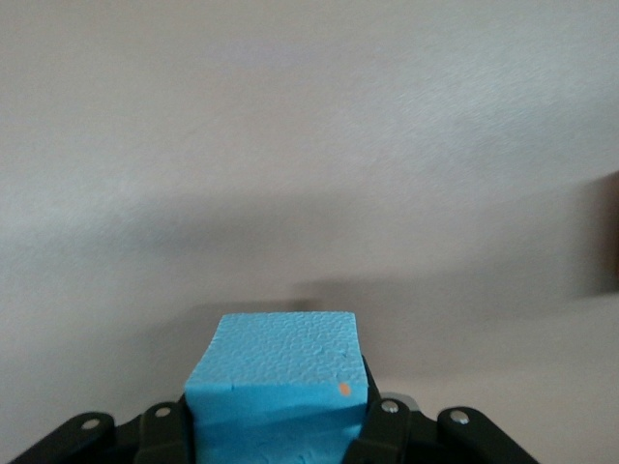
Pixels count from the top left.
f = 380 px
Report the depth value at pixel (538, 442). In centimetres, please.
Around 22.3cm
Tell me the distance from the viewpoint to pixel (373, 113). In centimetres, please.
Around 19.9cm
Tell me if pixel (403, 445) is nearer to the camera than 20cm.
Yep
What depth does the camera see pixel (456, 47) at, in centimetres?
Around 19.3cm
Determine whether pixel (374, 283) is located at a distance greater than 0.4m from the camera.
Nope
